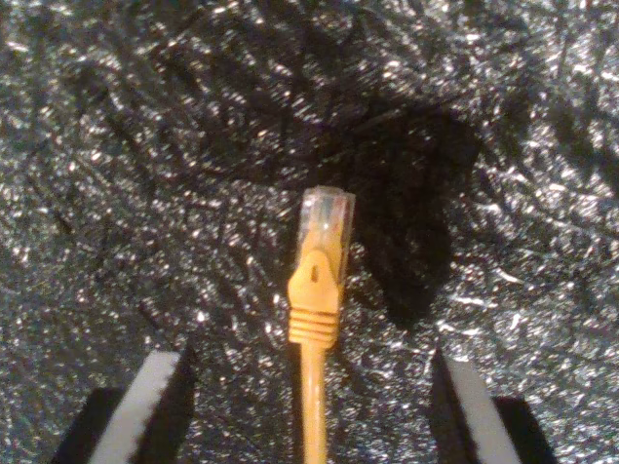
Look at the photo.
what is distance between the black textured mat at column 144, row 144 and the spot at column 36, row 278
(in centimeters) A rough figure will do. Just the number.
5
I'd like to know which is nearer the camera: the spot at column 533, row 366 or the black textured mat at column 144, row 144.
black textured mat at column 144, row 144
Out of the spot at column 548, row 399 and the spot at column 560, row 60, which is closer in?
spot at column 560, row 60
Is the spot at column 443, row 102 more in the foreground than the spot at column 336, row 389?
Yep
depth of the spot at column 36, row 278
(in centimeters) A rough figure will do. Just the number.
15
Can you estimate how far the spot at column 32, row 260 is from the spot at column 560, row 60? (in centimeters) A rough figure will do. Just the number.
13
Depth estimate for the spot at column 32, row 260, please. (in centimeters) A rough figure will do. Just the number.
15
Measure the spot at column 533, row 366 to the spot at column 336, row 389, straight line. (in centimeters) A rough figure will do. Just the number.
5
